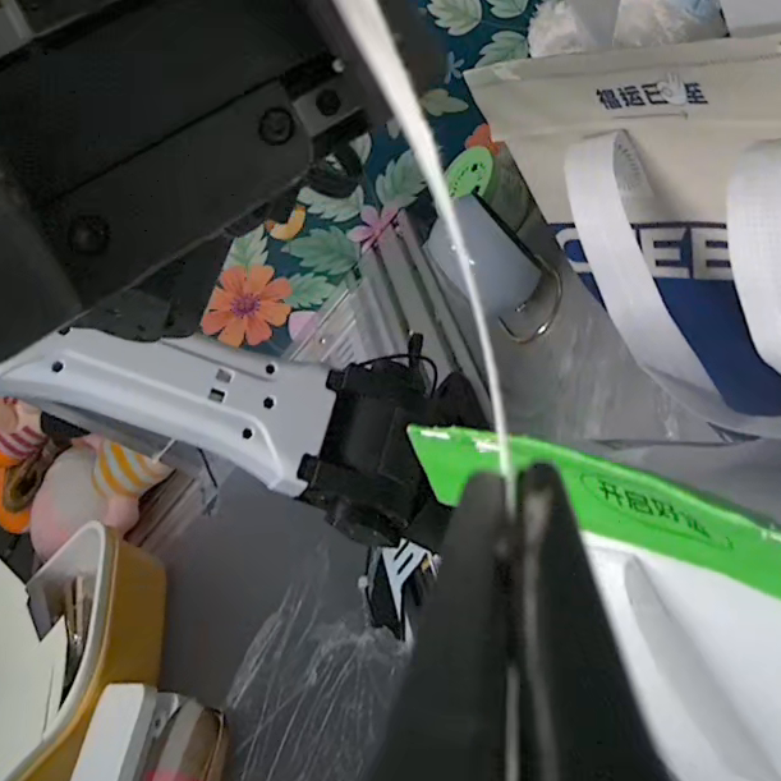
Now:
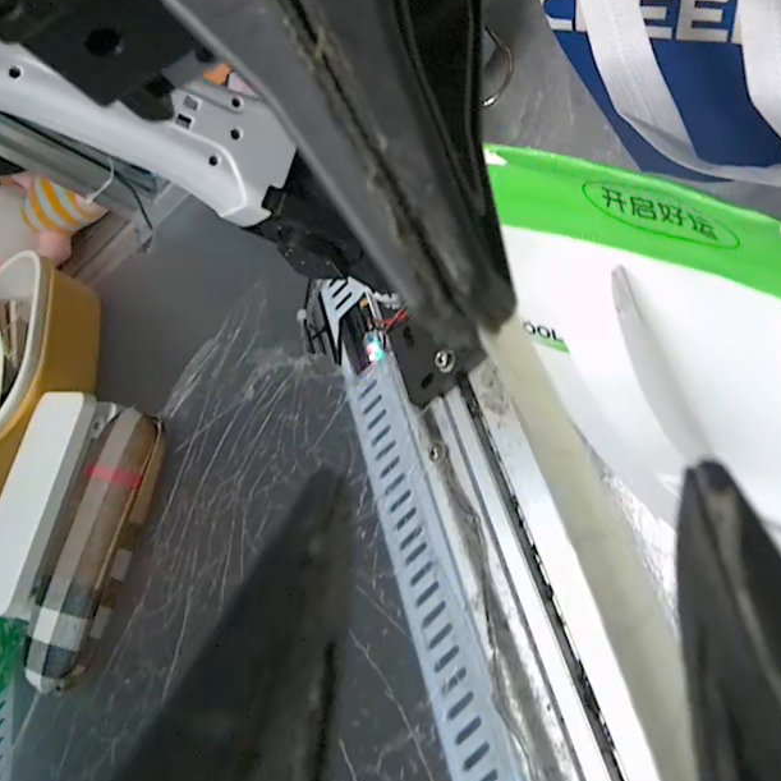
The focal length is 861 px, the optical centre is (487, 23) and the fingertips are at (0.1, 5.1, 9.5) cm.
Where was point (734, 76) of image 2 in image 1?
[742, 326]
